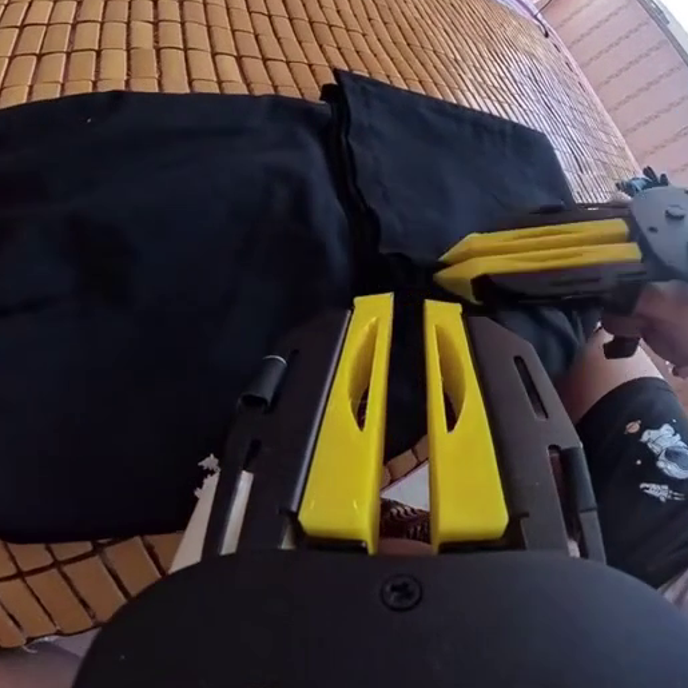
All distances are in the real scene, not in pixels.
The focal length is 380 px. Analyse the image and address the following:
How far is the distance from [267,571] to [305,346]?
59 mm

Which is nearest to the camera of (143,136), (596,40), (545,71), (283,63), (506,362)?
(506,362)

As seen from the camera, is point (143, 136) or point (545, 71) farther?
point (545, 71)

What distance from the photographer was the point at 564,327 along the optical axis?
312mm

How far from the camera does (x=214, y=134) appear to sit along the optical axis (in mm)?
201

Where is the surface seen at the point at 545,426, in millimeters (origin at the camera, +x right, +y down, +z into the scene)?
(43, 19, 74)

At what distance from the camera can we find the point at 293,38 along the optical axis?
30.4 centimetres

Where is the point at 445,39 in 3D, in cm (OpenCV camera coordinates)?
(14.1, -47.6, 44.8)

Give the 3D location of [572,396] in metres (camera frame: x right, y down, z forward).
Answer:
(0.277, 0.072, 0.405)

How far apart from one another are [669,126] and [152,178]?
6.113 ft

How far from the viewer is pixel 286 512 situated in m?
0.068

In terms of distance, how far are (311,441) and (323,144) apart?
24.3cm

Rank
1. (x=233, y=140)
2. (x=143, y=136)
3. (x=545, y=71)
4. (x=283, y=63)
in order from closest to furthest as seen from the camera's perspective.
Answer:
(x=143, y=136)
(x=233, y=140)
(x=283, y=63)
(x=545, y=71)

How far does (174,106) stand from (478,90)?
0.458 meters

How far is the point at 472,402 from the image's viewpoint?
0.270 feet

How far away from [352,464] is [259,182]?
191 mm

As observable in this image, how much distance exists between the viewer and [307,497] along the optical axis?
71 millimetres

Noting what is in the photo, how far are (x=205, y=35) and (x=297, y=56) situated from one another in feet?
0.307

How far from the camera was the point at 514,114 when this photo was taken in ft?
1.538

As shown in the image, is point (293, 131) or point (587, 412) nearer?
point (293, 131)

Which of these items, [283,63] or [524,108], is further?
[524,108]

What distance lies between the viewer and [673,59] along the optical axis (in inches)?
33.60

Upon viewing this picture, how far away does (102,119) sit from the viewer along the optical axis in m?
0.157
